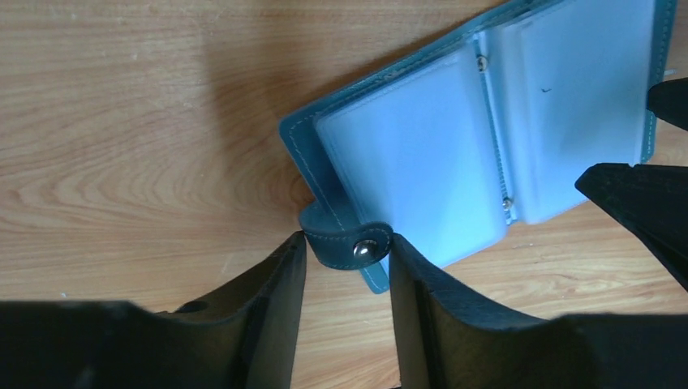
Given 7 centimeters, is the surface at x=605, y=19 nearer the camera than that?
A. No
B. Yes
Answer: A
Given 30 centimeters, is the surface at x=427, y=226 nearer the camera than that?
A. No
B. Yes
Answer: B
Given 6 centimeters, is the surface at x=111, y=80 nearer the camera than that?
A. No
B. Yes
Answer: A
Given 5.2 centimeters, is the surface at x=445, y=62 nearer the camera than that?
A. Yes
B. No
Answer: B
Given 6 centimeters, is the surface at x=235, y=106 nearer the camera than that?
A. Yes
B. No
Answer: B
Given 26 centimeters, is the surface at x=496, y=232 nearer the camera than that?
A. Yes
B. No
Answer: A
